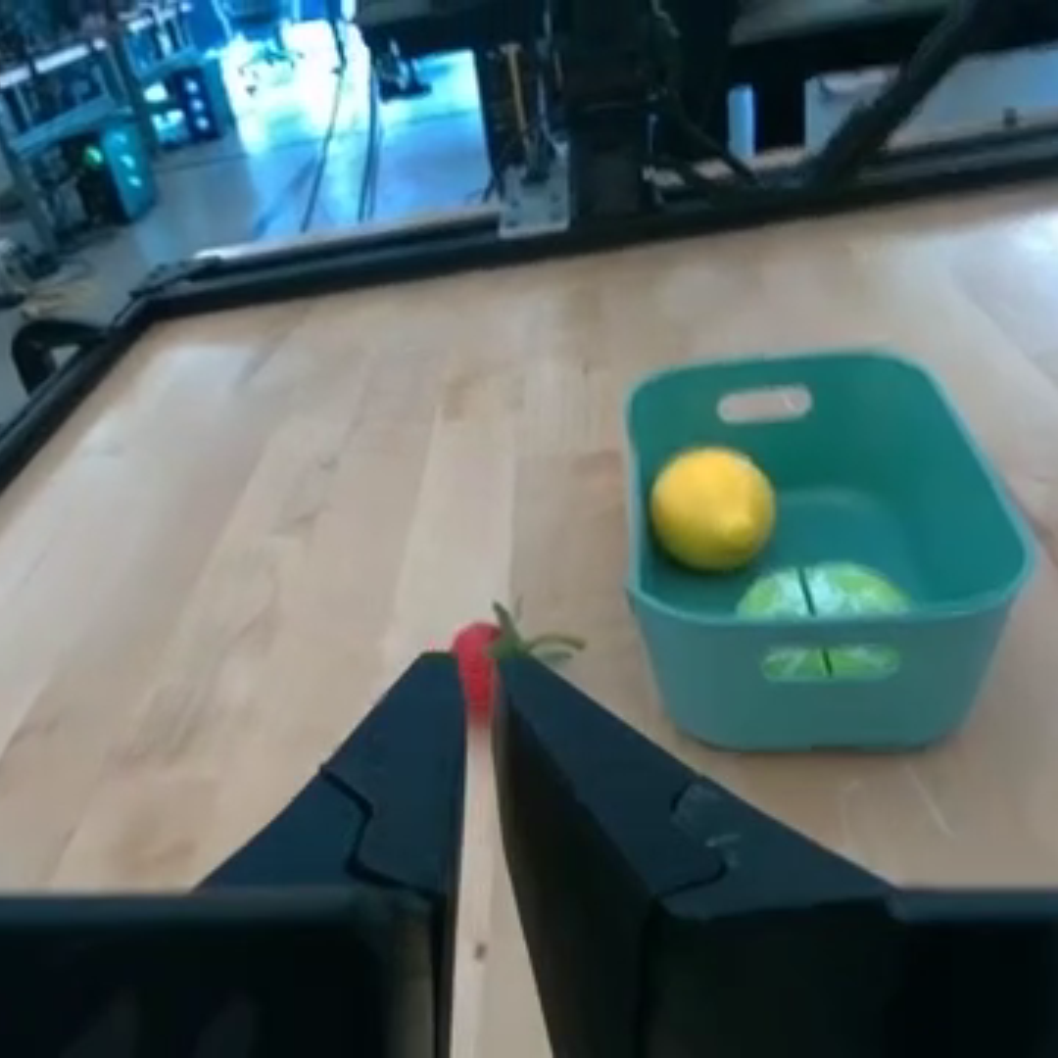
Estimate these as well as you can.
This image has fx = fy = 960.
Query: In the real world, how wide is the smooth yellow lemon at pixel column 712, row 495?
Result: 0.041 m.
